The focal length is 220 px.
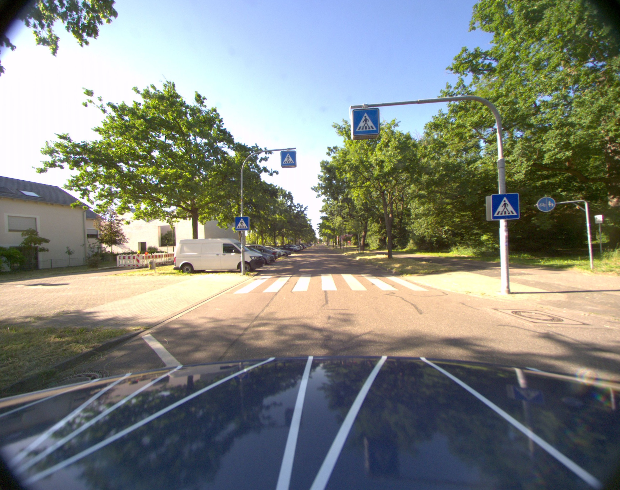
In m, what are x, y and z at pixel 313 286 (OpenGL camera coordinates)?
(0.11, -1.54, -8.70)

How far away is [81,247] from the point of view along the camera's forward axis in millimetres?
25428

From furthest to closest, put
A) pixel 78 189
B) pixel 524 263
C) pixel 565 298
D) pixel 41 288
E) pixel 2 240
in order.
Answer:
pixel 2 240
pixel 78 189
pixel 524 263
pixel 41 288
pixel 565 298

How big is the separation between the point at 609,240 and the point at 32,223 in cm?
4740

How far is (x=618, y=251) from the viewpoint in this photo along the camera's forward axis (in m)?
13.3

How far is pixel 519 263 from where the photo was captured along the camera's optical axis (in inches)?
483

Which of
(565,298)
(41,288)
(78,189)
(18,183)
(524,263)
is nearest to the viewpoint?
(565,298)

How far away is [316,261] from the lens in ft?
68.7

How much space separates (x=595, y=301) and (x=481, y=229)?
12.3 meters

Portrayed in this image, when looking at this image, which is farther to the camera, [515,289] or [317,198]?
[317,198]

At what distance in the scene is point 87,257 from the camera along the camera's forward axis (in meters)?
25.0

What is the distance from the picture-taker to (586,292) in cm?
657

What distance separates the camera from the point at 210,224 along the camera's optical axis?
4393cm

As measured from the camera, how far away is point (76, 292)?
895 centimetres

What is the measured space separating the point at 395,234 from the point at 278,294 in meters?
33.4

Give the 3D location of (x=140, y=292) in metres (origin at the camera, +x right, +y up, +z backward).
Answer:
(-6.69, -1.77, -8.53)

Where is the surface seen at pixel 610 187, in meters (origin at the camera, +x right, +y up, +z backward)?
(18.82, 3.74, -13.69)

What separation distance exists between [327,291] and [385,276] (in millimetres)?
5083

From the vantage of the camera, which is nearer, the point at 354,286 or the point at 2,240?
the point at 354,286

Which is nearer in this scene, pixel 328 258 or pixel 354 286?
pixel 354 286

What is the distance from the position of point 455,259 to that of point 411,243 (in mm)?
13639

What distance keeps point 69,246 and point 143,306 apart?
2842 centimetres

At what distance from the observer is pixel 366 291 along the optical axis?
7595mm
